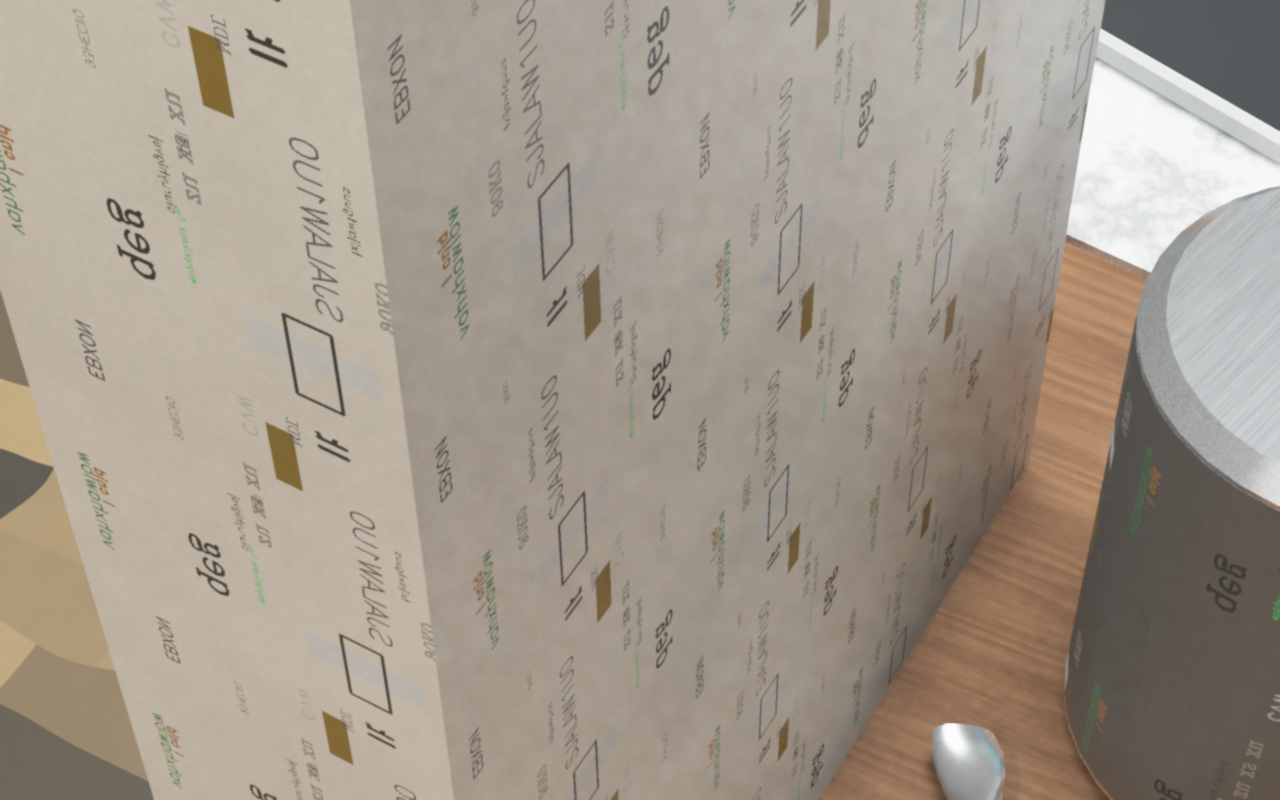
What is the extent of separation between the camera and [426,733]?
0.965 feet

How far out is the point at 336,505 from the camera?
0.878ft

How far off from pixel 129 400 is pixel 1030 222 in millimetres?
210

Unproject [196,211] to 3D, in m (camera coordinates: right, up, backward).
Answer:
(-0.042, 0.018, -0.242)

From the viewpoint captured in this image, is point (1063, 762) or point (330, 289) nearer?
point (330, 289)

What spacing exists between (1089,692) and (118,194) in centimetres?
26.2

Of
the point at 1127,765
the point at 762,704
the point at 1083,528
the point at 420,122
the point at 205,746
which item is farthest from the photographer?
the point at 1083,528

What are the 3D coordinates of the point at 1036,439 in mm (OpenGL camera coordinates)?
(82, -8, -530)

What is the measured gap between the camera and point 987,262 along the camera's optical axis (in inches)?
16.87

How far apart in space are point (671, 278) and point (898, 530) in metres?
0.159

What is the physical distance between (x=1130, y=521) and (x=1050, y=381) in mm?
121

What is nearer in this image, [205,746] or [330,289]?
[330,289]

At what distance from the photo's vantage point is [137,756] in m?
1.289

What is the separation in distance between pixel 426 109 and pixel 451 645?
0.076 meters

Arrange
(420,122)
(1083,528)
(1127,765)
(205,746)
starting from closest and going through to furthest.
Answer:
(420,122) → (205,746) → (1127,765) → (1083,528)

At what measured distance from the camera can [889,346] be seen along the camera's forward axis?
395mm

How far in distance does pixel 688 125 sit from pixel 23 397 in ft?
3.963

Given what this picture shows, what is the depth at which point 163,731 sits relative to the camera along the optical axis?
1.099 feet

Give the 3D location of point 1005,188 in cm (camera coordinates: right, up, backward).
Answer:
(6.0, 3.4, -42.0)

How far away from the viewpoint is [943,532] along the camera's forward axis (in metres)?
0.480

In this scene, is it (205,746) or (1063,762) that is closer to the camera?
(205,746)

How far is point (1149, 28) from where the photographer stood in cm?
59.4

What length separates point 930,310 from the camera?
16.06 inches
